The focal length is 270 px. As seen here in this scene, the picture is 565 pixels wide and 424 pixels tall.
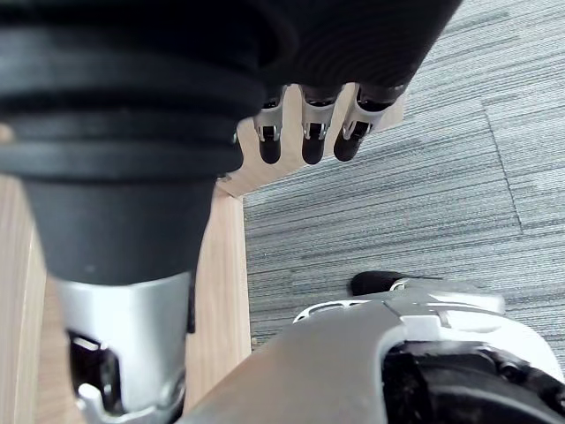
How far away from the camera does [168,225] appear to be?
67 mm

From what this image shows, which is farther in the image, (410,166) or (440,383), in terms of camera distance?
(410,166)

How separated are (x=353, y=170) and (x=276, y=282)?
339 millimetres

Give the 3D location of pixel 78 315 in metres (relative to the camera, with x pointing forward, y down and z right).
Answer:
(0.069, 0.024, -0.051)

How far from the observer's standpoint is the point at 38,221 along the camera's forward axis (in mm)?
62

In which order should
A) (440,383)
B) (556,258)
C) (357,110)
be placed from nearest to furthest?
1. (440,383)
2. (357,110)
3. (556,258)

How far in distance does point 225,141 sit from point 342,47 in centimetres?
3.9

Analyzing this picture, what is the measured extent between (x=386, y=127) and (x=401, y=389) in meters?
0.69

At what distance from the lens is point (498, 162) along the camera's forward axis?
55.3cm

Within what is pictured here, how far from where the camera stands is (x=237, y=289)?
64.9 centimetres

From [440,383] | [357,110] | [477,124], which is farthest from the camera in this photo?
[477,124]

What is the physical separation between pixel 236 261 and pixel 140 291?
60.5 centimetres

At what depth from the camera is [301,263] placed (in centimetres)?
65.1

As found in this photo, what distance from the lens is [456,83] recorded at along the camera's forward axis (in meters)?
0.62

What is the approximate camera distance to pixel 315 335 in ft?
0.21

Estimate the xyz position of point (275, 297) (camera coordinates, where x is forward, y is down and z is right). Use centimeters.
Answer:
(65.2, 18.4, 0.5)

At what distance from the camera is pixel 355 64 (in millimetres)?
75

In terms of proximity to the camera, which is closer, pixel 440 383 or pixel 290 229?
pixel 440 383

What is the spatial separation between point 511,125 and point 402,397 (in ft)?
2.40

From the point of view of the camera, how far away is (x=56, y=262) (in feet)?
0.21

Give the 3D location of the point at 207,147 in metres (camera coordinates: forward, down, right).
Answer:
(0.064, -0.018, -0.016)

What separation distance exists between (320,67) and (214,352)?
653mm

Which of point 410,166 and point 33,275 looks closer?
point 33,275
